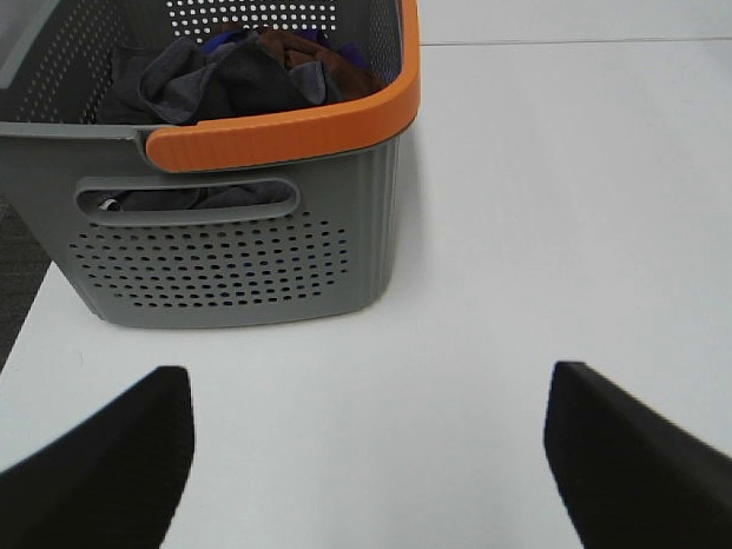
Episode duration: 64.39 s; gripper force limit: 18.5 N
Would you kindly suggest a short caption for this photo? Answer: Basket of laundry on a white table
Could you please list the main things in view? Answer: Laundry basket, fabric items, white table, gripper fingers
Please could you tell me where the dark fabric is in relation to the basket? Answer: The dark fabric is inside the basket.
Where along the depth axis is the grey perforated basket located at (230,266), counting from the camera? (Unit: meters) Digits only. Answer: 0.37
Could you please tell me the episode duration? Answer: 64.39 s
